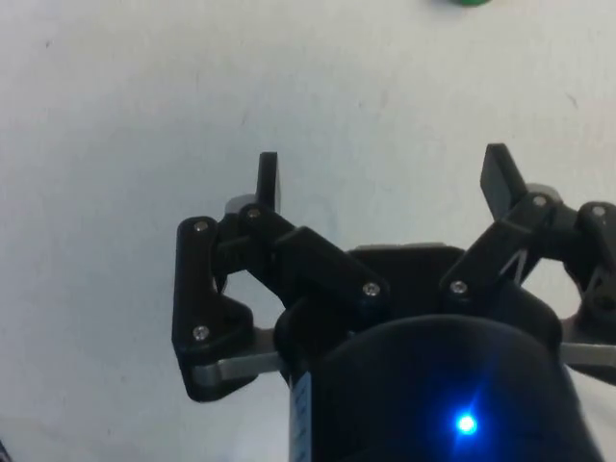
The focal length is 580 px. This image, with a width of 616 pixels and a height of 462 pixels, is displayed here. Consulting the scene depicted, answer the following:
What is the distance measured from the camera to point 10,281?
50.3 cm

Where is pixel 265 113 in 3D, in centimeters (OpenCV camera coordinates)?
(-3.2, -9.1, 41.4)

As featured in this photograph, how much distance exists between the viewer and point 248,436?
0.628 m

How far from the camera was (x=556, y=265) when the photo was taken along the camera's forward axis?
1.614ft

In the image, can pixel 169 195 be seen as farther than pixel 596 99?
Yes

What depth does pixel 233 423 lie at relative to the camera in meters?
0.617

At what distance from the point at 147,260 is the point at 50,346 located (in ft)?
0.481

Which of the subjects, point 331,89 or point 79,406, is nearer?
point 331,89

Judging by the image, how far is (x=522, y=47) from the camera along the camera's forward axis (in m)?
0.389

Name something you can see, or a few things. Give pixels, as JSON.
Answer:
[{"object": "ball", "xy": [468, 3]}]

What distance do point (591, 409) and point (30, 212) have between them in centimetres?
56.0

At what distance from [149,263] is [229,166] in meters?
0.117

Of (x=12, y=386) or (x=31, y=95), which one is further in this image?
(x=12, y=386)

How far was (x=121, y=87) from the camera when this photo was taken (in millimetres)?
404

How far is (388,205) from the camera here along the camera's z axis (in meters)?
0.459

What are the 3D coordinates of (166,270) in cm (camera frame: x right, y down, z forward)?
(-12.2, 2.5, 49.7)

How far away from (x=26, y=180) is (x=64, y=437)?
1.042ft

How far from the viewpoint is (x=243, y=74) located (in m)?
0.399
